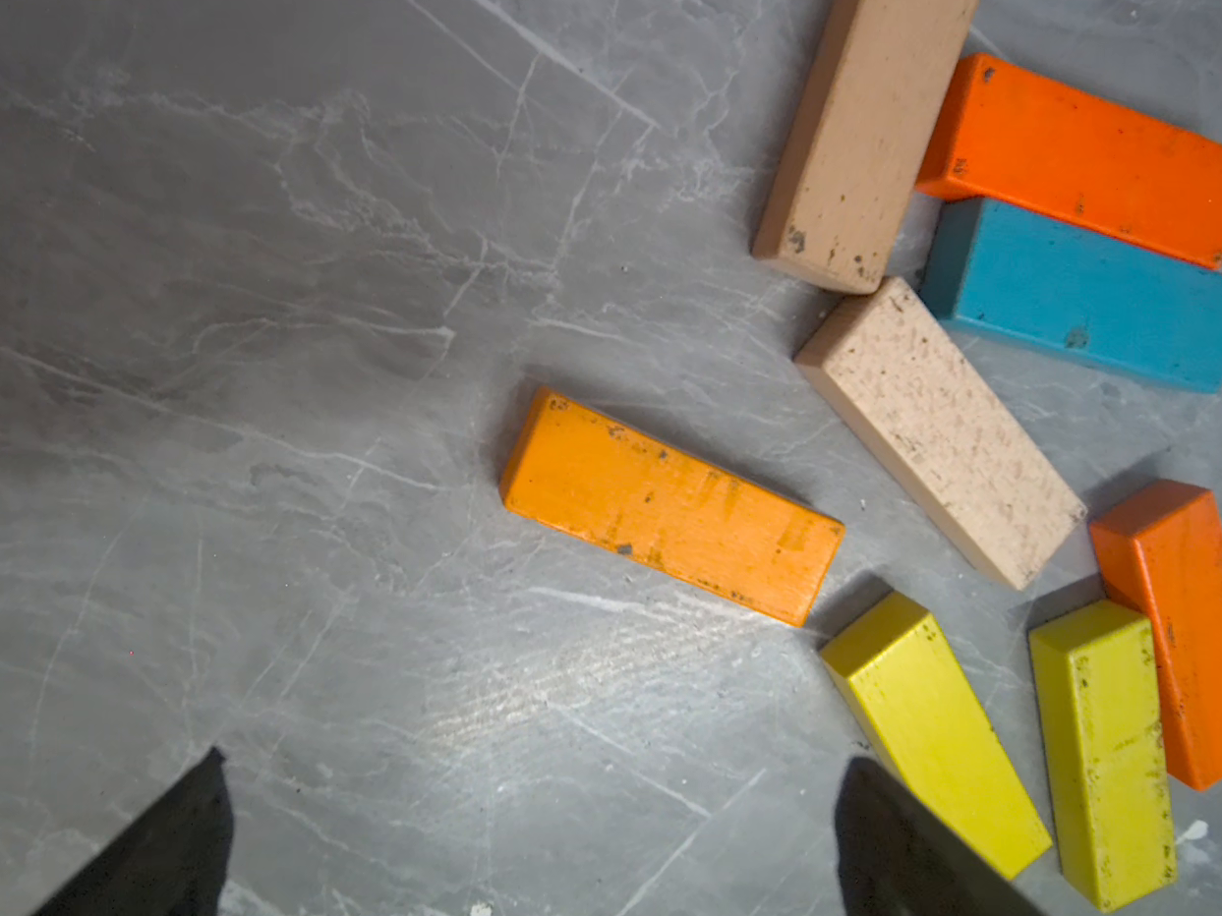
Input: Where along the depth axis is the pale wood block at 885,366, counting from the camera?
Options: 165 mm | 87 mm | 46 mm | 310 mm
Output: 165 mm
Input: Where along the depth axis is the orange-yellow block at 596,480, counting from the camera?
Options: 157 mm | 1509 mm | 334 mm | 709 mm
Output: 157 mm
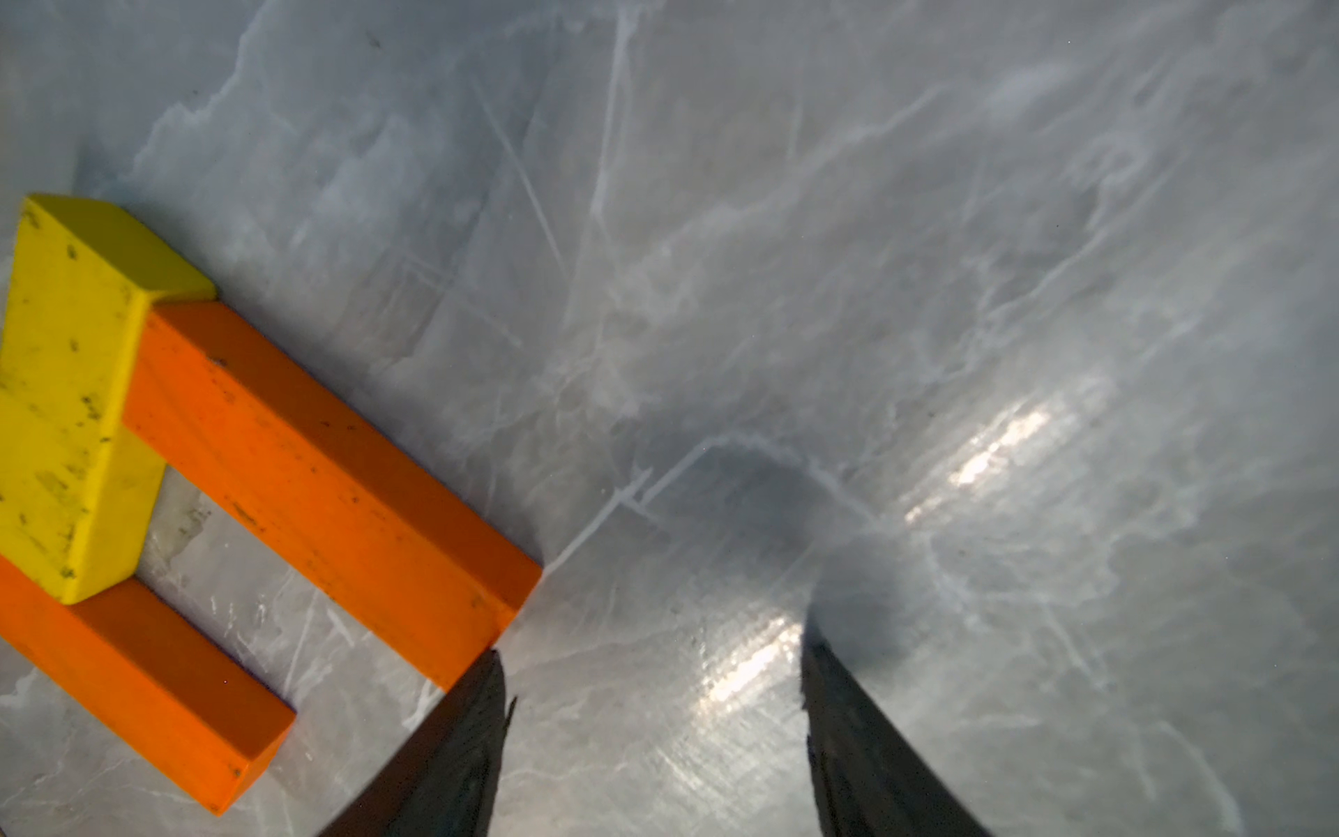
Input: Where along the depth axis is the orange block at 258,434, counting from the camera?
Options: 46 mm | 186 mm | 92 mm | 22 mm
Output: 92 mm
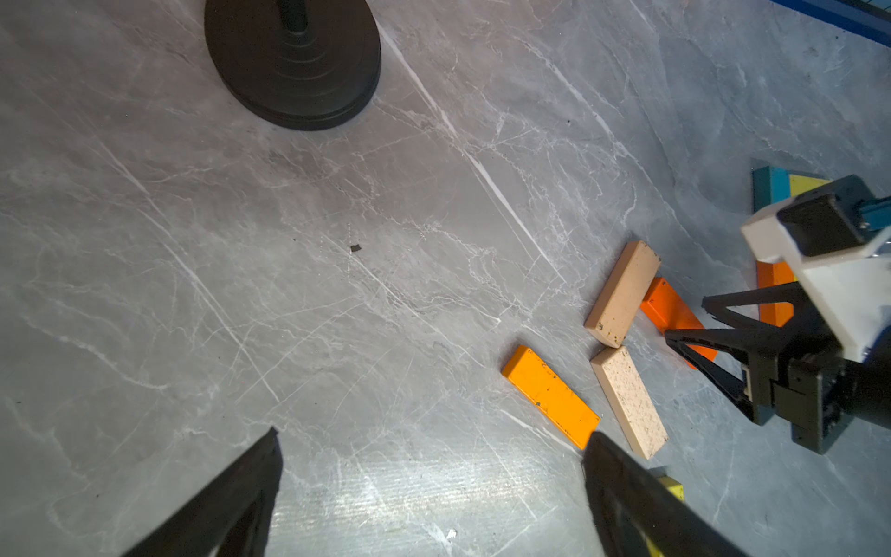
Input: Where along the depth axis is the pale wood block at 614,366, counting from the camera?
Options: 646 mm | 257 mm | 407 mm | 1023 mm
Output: 257 mm
